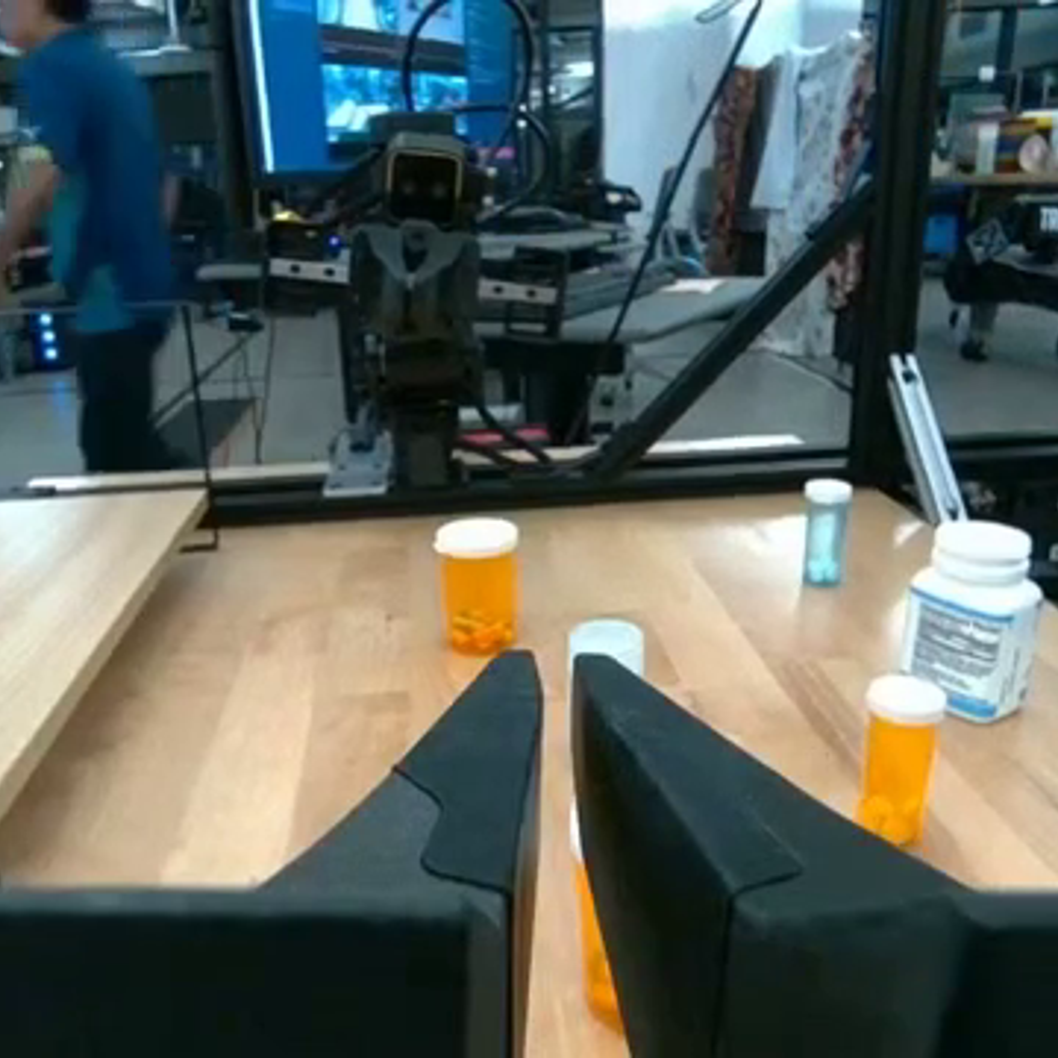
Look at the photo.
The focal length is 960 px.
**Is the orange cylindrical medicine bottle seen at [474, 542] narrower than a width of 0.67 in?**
No.

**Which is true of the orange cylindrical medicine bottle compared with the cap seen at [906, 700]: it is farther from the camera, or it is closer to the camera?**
farther

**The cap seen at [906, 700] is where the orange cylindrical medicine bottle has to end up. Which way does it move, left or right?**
right

